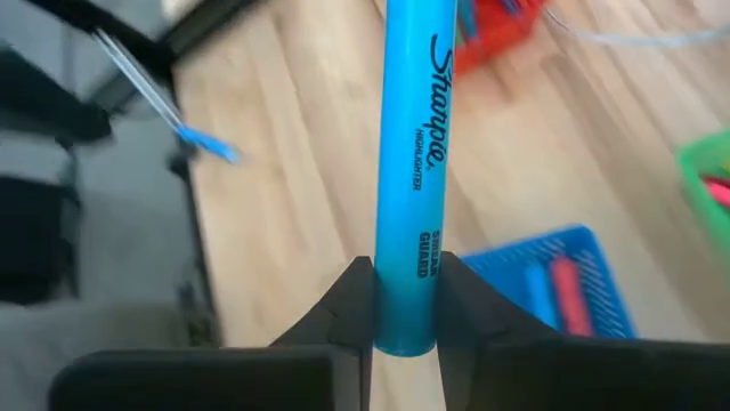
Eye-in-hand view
Q: Where along the depth axis is pixel (x=229, y=195), counting from the camera? A rough figure will do. Reply in plain English.
A: The distance between the lens and pixel (x=229, y=195) is 20 inches.
Q: Is pixel (x=657, y=186) in front of pixel (x=461, y=346), as seen from the camera?
A: no
Q: How far is pixel (x=684, y=311) from where the picture was taken? A rough figure will do. Reply in plain English.
A: Pixel (x=684, y=311) appears at a camera distance of 11 inches.
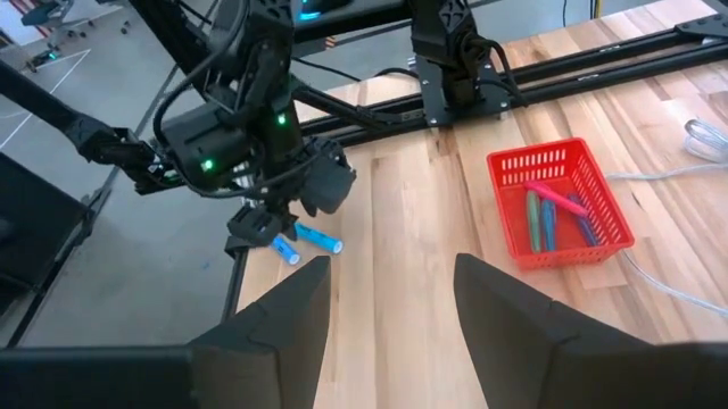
Q: Where along the depth axis is pixel (x=54, y=249), counting from the camera? A rough figure will do. Reply in plain English.
A: The distance between the lens and pixel (x=54, y=249) is 79 inches.
Q: Is pixel (x=23, y=122) in front of pixel (x=653, y=46), as seen from the camera?
A: no
Q: How far is pixel (x=33, y=55) from where the picture was taken? A rough figure will do. Reply in plain English.
A: Pixel (x=33, y=55) appears at a camera distance of 163 inches.
